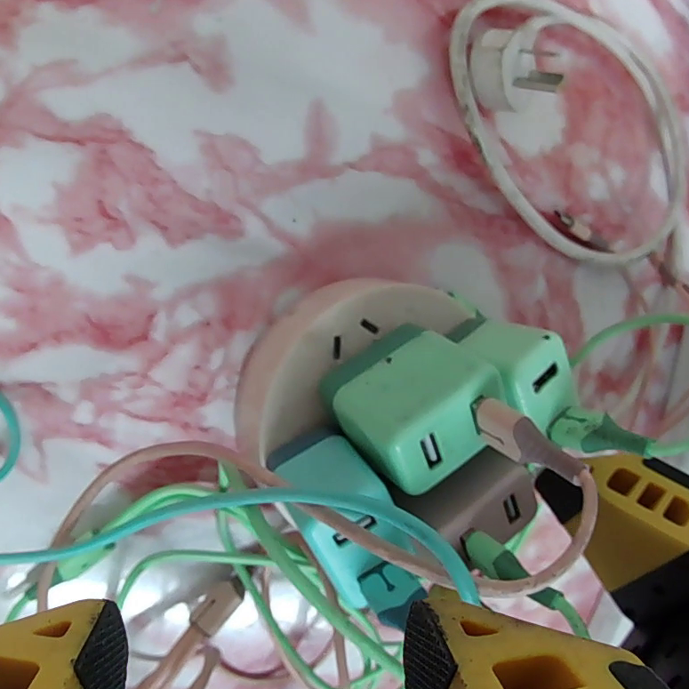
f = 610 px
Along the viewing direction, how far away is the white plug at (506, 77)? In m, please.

0.208 m.

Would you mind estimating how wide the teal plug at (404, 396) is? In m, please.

Maybe 0.043 m.

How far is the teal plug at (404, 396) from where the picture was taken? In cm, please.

That's 16.4 cm.

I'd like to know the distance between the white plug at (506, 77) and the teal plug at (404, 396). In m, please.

Roughly 0.139 m in a straight line.

